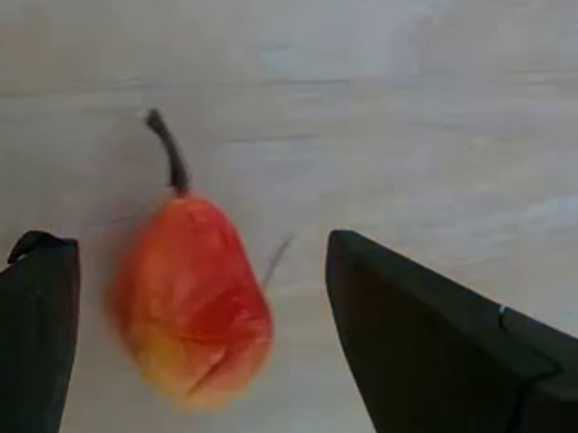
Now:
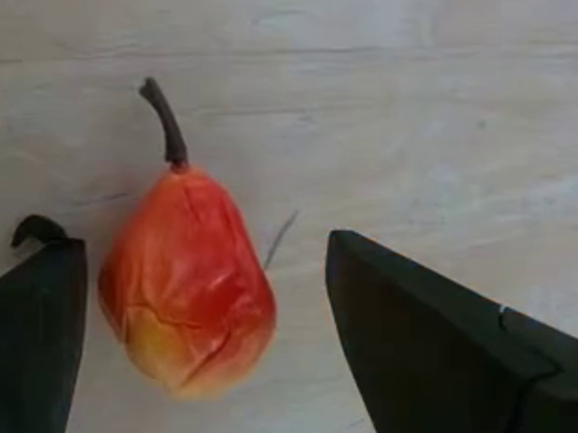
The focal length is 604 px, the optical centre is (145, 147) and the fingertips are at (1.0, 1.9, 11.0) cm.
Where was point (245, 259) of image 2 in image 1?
[244, 278]
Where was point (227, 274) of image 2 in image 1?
[228, 291]
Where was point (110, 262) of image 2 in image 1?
[118, 282]
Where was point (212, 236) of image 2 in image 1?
[213, 257]
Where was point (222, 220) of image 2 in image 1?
[221, 241]
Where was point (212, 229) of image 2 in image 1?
[213, 250]
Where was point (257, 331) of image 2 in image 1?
[257, 345]
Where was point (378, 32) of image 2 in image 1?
[365, 63]
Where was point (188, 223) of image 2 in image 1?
[190, 245]
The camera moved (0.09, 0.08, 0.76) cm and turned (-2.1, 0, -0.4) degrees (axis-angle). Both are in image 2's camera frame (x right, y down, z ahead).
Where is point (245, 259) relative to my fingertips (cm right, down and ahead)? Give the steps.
Match in image 1: (244, 278)
Lens distortion: small
Without the rotation = (244, 278) rotated by (2.1, 0, 0.4) degrees = (242, 256)
Disparity in x = 242 − 245 = -3 px, too small to triangulate
Estimated depth ≈ 9.7 cm
Right of the camera = (x − centre x) × depth ÷ focal length = (245 − 145) × 9.7 ÷ 604 = 1.6 cm
Down from the camera = (y − centre y) × depth ÷ focal length = (259 − 147) × 9.7 ÷ 604 = 1.8 cm
From the fingertips = (right, down, depth) − fingertips = (1.6, 1.8, 9.7) − (1.0, 1.9, 11.0) = (0.6, -0.1, -1.3) cm
Between the fingers? yes
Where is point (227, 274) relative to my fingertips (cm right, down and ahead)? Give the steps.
Match in image 1: (228, 291)
Lens distortion: small
Without the rotation = (228, 291) rotated by (2.1, 0, 0.4) degrees = (226, 268)
Disparity in y = 268 − 274 = -6 px, too small to triangulate
Estimated depth ≈ 9.4 cm
Right of the camera = (x − centre x) × depth ÷ focal length = (227 − 145) × 9.4 ÷ 604 = 1.3 cm
Down from the camera = (y − centre y) × depth ÷ focal length = (274 − 147) × 9.4 ÷ 604 = 2.0 cm
From the fingertips = (right, down, depth) − fingertips = (1.3, 2.0, 9.4) − (1.0, 1.9, 11.0) = (0.3, 0.1, -1.6) cm
Between the fingers? yes
